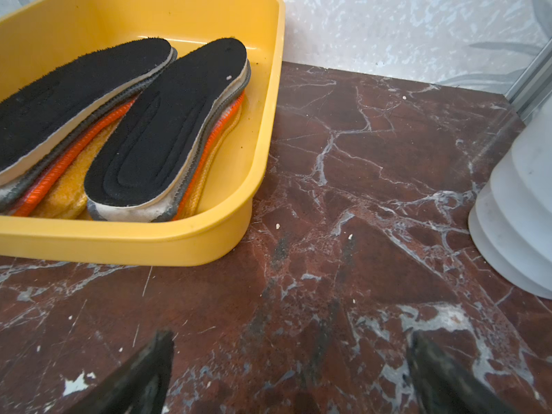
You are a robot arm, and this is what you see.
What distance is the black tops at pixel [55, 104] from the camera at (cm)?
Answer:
20.6 centimeters.
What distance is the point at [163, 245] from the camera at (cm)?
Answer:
12.5 centimeters.
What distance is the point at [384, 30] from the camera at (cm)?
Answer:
34.1 centimeters.
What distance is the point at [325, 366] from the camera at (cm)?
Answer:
13.9 centimeters.
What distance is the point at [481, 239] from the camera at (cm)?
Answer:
18.3 centimeters.
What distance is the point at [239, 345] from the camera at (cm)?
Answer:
14.4 centimeters.
